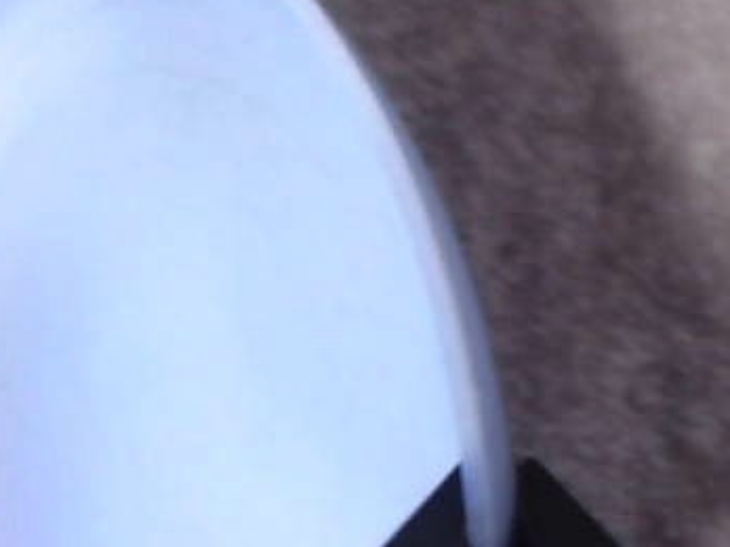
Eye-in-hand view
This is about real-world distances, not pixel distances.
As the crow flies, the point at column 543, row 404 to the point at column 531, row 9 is 0.055 metres.
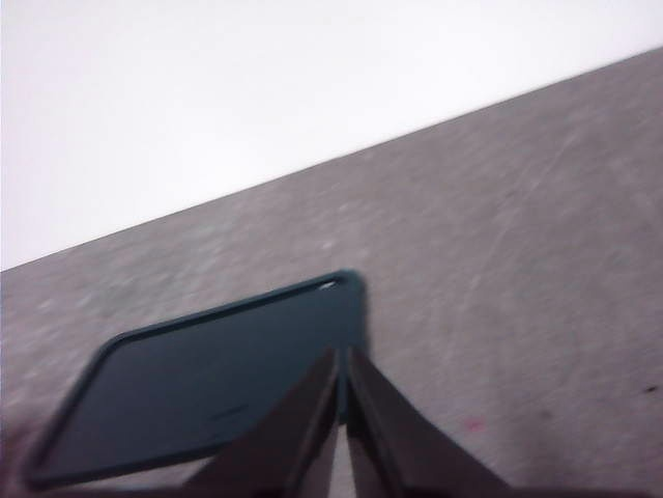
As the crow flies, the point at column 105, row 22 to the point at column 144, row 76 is 0.080 metres.
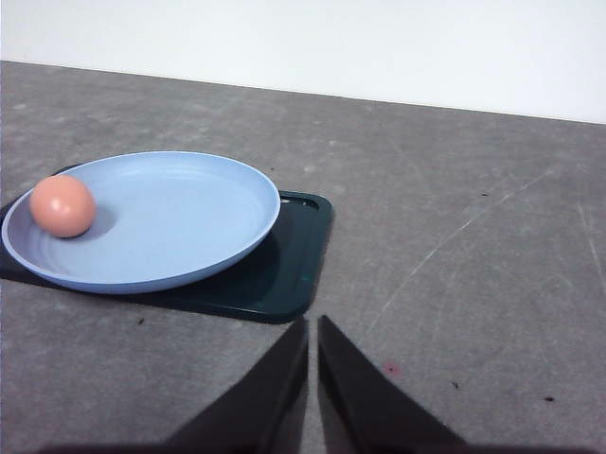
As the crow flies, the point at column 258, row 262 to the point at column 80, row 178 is 0.180 metres.
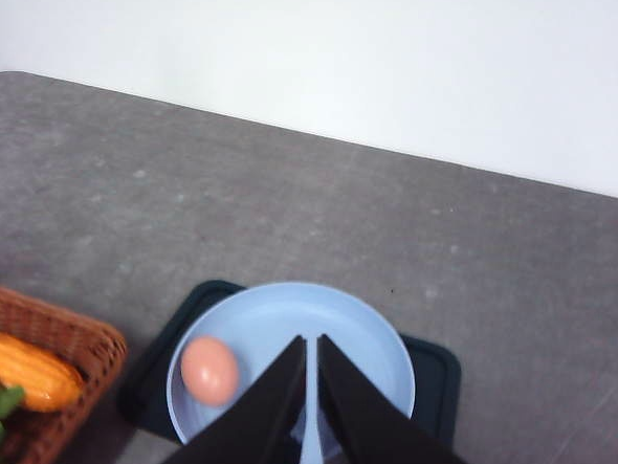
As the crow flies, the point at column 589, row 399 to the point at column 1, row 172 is 0.716 metres.
